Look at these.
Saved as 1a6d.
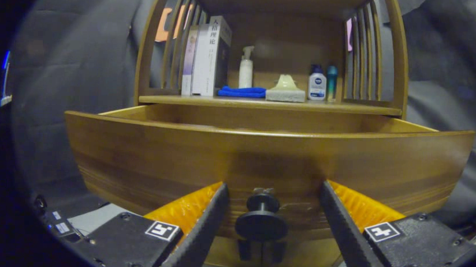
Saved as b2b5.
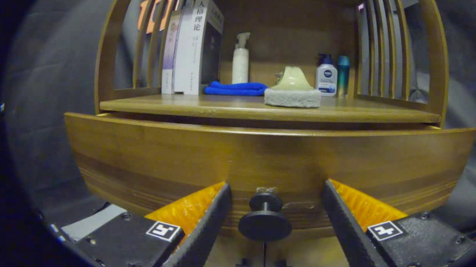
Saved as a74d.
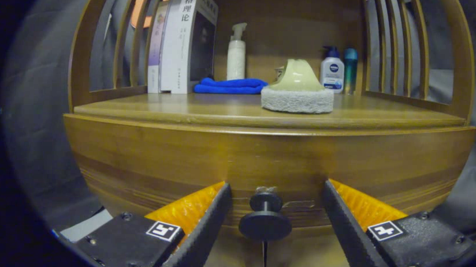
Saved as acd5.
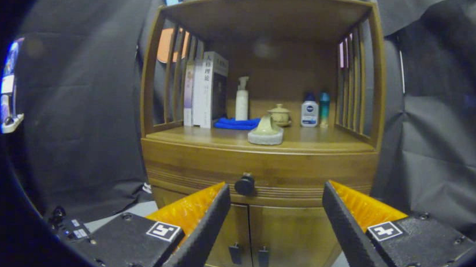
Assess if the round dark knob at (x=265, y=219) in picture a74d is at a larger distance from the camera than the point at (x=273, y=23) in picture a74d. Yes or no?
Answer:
no
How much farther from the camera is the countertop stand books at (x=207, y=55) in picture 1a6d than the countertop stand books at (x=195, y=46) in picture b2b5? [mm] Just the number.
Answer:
113
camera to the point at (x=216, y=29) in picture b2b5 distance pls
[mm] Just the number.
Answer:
429
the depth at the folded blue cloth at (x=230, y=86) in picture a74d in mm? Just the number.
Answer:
423
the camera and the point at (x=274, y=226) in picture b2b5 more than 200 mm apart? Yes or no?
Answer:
no
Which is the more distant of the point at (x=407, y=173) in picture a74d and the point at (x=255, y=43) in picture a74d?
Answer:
point at (x=255, y=43) in picture a74d
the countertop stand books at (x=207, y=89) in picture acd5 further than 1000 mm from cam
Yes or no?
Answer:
no
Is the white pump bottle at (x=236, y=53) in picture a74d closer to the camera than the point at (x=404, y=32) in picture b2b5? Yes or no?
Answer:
no
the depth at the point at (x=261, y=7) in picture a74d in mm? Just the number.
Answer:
463
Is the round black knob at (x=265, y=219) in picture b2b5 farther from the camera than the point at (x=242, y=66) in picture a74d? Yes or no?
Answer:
no
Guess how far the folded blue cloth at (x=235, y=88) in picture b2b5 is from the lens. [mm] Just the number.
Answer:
428
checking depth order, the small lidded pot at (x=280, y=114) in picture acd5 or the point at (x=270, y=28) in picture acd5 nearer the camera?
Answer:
point at (x=270, y=28) in picture acd5
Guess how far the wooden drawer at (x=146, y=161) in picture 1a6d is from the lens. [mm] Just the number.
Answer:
167
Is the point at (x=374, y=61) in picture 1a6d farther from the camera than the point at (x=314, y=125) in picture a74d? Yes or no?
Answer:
yes
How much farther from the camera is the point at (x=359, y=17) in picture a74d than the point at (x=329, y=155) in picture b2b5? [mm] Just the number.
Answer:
233
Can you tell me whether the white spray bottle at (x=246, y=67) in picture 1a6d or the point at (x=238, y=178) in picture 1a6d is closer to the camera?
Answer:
point at (x=238, y=178) in picture 1a6d
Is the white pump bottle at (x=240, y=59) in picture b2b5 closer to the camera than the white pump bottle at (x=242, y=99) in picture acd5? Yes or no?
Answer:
yes
